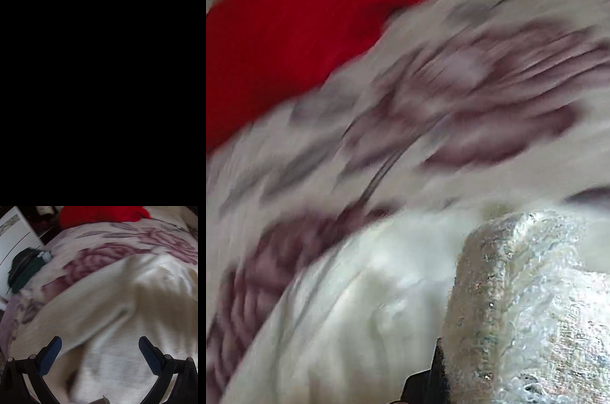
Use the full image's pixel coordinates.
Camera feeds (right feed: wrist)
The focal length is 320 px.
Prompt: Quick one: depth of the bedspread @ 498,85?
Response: 0.345m.

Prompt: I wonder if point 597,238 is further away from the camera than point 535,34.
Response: no

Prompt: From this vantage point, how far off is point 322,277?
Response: Depth: 0.267m.

